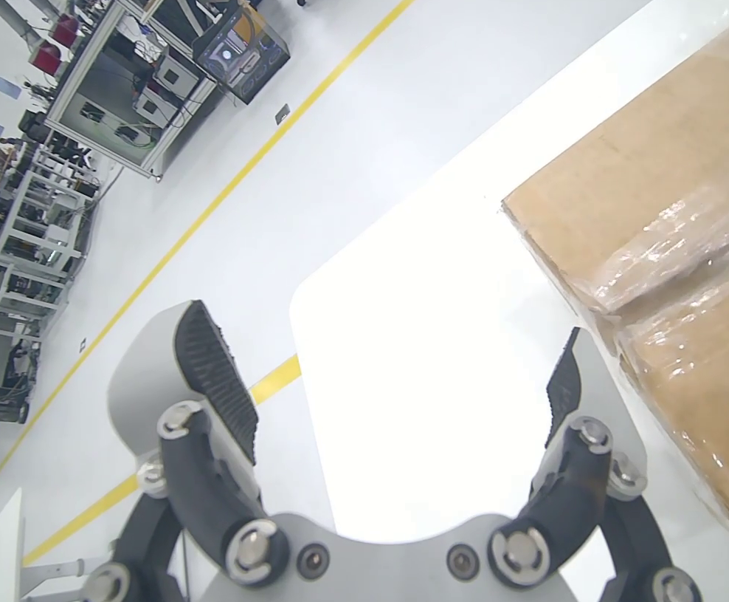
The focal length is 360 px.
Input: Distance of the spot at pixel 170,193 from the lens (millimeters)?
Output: About 2978 mm.
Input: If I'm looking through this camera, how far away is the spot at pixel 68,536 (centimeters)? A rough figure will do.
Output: Depth: 233 cm.
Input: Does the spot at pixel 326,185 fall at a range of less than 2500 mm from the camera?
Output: yes
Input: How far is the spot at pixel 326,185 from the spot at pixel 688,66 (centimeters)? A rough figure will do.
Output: Roughly 163 cm.
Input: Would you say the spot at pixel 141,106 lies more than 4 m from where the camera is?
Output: no
